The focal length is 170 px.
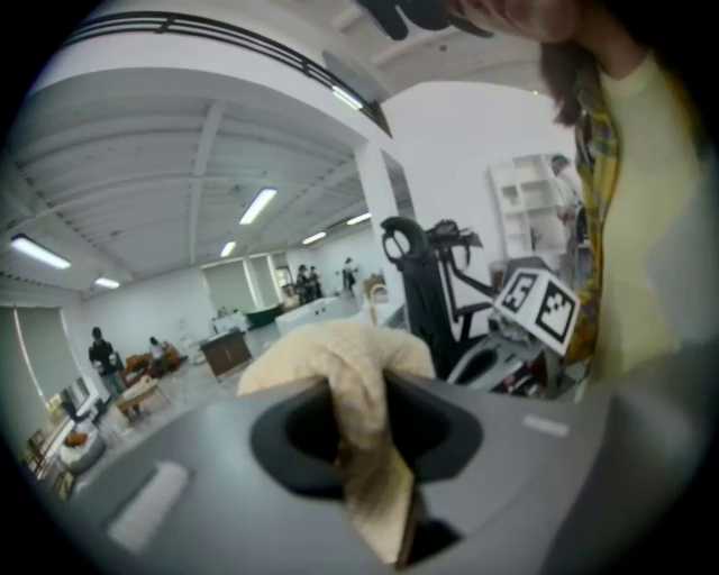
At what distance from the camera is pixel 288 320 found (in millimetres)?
3172

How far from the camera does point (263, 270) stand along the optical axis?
4.856m

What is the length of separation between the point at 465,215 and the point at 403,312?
5.146ft

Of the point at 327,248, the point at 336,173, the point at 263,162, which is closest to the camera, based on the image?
the point at 263,162

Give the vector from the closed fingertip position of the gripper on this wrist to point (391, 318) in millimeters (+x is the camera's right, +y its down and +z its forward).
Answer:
(279, 232, 1468)

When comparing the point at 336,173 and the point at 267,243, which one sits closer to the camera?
the point at 336,173

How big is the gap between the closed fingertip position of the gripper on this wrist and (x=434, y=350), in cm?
64.4

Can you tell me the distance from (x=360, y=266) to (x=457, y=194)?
3884 millimetres

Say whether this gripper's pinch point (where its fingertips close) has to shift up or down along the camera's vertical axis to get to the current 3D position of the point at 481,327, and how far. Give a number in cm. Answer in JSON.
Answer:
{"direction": "down", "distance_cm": 31.8}

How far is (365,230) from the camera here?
5181 millimetres

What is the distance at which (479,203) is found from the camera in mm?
1805

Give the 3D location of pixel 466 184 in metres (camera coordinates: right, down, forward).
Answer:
(1.393, -1.374, 1.814)

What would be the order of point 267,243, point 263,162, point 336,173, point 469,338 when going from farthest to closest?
point 267,243 → point 336,173 → point 263,162 → point 469,338

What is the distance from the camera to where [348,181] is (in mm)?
2951

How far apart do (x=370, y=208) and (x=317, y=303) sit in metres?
2.612

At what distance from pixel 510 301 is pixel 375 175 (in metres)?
1.906

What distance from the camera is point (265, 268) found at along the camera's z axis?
4.904m

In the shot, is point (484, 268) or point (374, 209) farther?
point (374, 209)

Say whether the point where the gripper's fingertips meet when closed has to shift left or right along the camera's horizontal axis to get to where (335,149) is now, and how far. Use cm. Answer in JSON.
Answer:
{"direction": "left", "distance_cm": 36.0}

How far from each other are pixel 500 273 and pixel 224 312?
20.861 ft

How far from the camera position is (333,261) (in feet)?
18.941

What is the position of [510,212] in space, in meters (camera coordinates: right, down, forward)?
(1.727, -0.878, 1.481)

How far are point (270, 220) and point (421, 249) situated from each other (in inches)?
174.13

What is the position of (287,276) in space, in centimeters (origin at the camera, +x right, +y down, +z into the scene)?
(-237.2, -37.2, 513.4)

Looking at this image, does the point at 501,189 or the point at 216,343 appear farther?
the point at 216,343

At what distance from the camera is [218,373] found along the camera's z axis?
2.192 meters

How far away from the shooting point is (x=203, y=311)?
3.841 m
